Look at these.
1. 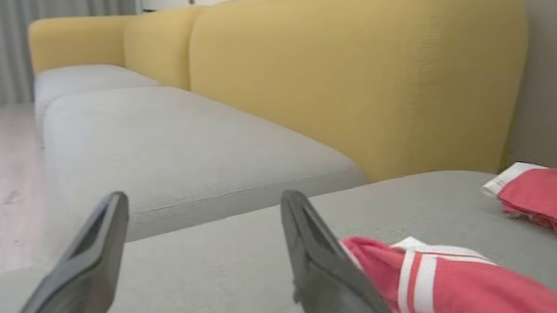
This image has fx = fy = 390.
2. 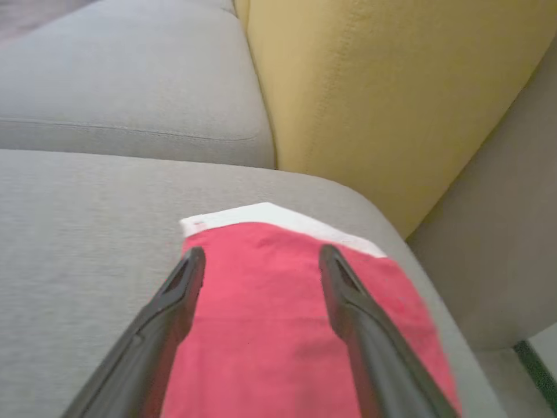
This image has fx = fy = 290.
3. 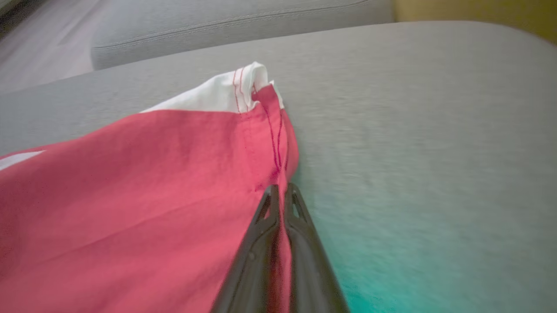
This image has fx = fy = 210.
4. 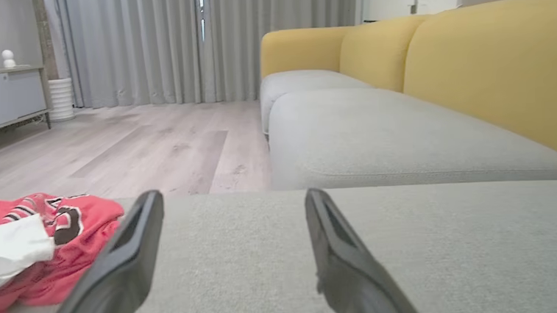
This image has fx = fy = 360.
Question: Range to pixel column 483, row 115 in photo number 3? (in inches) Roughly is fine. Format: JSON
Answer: {"answer_in": 5}

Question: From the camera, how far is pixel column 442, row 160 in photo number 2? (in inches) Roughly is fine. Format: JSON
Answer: {"answer_in": 18}

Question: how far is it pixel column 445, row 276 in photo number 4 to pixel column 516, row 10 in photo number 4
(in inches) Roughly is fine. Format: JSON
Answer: {"answer_in": 40}

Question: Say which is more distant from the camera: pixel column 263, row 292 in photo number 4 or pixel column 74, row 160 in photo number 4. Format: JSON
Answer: {"answer": "pixel column 74, row 160 in photo number 4"}

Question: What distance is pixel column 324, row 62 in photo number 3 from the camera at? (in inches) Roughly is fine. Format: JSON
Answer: {"answer_in": 7}

